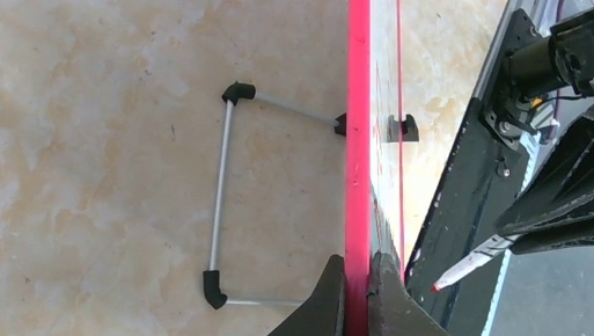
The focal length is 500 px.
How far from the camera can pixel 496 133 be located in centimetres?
54.7

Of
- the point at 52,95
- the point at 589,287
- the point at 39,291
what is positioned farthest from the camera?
the point at 589,287

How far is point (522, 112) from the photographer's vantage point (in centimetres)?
57.5

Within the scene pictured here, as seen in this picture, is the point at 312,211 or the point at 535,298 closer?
the point at 312,211

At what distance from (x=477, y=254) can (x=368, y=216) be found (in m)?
0.180

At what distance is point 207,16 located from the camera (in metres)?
0.371

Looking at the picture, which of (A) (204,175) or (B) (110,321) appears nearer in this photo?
(B) (110,321)

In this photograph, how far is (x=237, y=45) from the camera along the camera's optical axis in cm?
38.1

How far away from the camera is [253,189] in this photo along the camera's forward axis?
0.364 metres

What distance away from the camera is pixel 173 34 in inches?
13.93

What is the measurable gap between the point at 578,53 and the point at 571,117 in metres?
0.229

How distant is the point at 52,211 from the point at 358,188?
224 millimetres

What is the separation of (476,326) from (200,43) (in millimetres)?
361

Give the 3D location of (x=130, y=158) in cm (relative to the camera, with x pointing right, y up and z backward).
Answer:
(-10.0, 0.5, -32.1)

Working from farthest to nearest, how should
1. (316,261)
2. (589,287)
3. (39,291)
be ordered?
1. (589,287)
2. (316,261)
3. (39,291)

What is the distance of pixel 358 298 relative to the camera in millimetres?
107

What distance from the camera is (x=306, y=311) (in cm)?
9.7

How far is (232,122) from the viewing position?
0.365m

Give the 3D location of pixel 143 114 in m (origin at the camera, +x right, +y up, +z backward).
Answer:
(-0.095, 0.033, -0.331)

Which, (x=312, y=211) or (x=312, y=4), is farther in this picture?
(x=312, y=4)

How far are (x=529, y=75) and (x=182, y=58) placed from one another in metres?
0.396

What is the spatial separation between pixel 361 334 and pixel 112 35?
296 millimetres

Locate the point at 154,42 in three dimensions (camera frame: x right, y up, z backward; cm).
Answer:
(-9.1, 8.1, -34.5)
